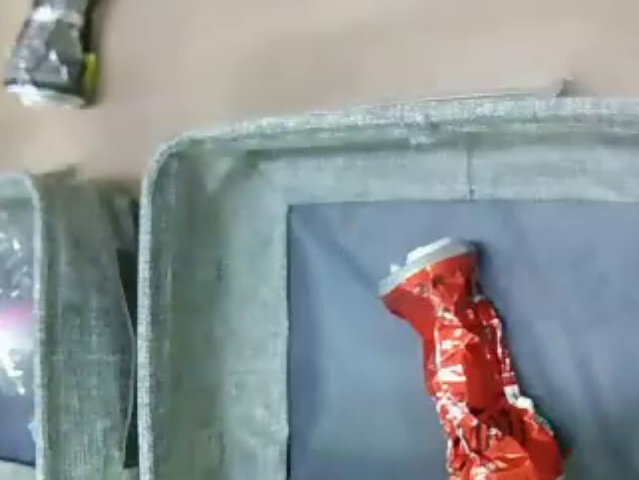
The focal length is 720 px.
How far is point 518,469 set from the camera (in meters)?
0.302

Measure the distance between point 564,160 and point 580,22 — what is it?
2.82 inches

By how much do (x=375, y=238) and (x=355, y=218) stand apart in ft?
0.049

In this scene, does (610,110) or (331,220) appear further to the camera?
(331,220)

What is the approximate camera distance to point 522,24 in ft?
1.145

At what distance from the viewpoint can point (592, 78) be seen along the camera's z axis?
1.094 feet

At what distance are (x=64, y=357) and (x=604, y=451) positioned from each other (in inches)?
11.03

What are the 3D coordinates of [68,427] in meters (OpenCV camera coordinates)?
(-0.133, 0.098, 0.360)

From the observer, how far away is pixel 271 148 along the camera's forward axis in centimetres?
37.8

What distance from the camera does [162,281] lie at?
1.159ft

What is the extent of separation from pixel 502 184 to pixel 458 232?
3.3cm

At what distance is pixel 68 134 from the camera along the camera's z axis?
487 mm

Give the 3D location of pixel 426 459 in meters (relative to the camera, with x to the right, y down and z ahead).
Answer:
(0.058, 0.113, 0.363)

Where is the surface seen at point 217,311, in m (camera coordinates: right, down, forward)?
(-0.056, 0.040, 0.399)

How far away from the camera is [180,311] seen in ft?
1.215

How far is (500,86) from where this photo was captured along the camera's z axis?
1.162 ft

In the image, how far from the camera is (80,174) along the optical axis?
1.577ft

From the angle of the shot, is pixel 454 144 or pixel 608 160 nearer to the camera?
pixel 608 160

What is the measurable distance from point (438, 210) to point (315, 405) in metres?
0.126

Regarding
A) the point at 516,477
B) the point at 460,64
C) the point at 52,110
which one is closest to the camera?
the point at 516,477

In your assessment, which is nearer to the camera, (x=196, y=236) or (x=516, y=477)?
(x=516, y=477)

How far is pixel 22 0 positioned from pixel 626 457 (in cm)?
51.3

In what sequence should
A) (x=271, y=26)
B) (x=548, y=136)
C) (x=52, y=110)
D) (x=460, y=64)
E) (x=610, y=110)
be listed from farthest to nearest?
(x=52, y=110) → (x=271, y=26) → (x=460, y=64) → (x=548, y=136) → (x=610, y=110)
